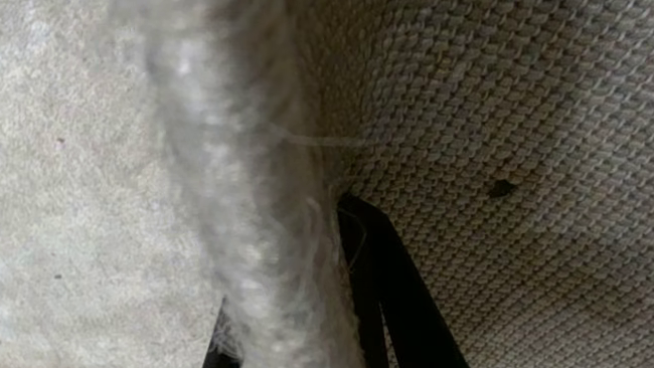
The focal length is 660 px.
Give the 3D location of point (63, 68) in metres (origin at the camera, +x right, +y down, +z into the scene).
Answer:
(-0.132, -0.058, 0.329)

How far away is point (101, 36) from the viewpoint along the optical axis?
30.9 cm

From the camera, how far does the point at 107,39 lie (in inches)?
12.20

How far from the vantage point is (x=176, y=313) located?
0.422 m

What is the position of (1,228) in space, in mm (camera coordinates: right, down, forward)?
(-221, 30, 430)

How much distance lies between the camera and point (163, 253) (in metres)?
0.391

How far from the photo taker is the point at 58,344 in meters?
0.501

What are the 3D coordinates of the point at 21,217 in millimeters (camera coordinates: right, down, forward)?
(-200, 22, 416)

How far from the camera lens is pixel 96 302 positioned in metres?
0.447

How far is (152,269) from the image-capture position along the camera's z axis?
0.403 meters

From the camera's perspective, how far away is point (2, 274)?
0.466 m

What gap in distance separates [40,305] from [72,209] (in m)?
0.126

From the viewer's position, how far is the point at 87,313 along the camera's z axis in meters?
0.458
